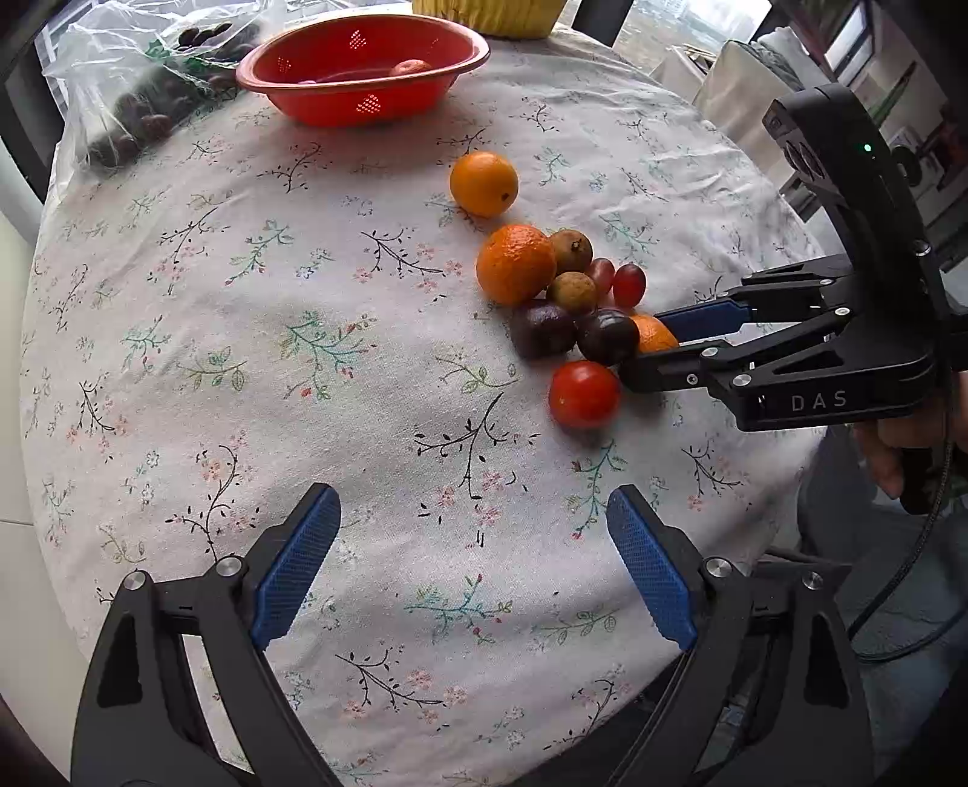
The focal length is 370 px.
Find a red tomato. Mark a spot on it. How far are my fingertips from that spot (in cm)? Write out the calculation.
Where the fingertips would meet: pixel (472, 485), depth ≈ 13.1 cm
Red tomato: pixel (582, 395), depth ≈ 15.1 cm
Ahead = object depth - fingertip depth = 15.1 - 13.1 = 2.0 cm
Right of the fingertips ≈ 4.6 cm
Down from the fingertips ≈ -3.2 cm
Total distance = sqrt(ahead^2 + right^2 + down^2) = sqrt(2.0^2 + 4.6^2 + (-3.2)^2) = 5.9 cm
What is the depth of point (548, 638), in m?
0.14
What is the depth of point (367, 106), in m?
0.19
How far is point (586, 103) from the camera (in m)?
0.28
